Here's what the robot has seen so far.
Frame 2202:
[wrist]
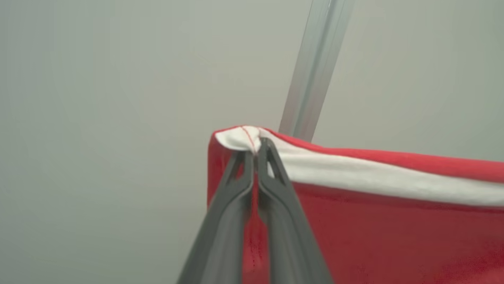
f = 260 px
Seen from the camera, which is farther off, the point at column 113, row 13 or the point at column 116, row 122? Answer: The point at column 116, row 122
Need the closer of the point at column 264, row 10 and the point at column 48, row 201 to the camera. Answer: The point at column 264, row 10
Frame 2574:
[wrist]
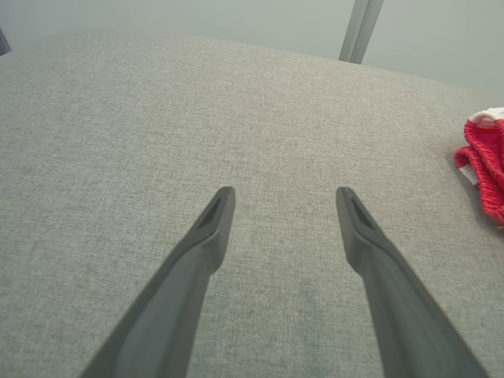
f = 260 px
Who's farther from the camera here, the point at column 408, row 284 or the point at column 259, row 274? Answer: The point at column 259, row 274
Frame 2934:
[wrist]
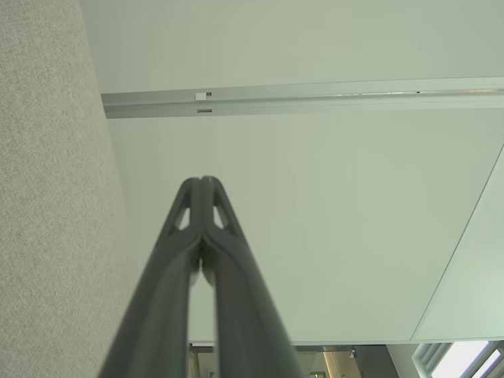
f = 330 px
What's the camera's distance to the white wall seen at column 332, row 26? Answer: Roughly 65.9 centimeters
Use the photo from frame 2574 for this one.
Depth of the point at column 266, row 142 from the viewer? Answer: Roughly 21.2 centimeters
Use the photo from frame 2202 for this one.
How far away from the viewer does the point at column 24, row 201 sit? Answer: Roughly 42.2 centimeters
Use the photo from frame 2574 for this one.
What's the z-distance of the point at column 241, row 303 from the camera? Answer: Roughly 13.7 centimeters
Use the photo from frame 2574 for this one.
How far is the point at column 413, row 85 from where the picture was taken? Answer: Roughly 32.7 centimeters
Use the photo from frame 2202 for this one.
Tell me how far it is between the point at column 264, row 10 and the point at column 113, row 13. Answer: Roughly 20.6 centimeters
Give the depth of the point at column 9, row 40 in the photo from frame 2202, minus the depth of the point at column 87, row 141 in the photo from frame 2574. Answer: 12.0 centimeters
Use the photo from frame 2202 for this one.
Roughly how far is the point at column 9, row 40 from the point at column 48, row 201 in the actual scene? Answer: Roughly 26.1 centimeters
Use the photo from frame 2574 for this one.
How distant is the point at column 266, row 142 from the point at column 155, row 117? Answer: Roughly 9.8 centimeters
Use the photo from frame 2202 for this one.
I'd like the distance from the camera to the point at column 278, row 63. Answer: Roughly 39.4 centimeters
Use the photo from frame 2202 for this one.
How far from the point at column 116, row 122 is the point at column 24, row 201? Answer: Roughly 22.1 centimeters
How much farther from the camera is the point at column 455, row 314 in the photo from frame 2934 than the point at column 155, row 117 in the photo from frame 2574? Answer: 102.9 centimeters
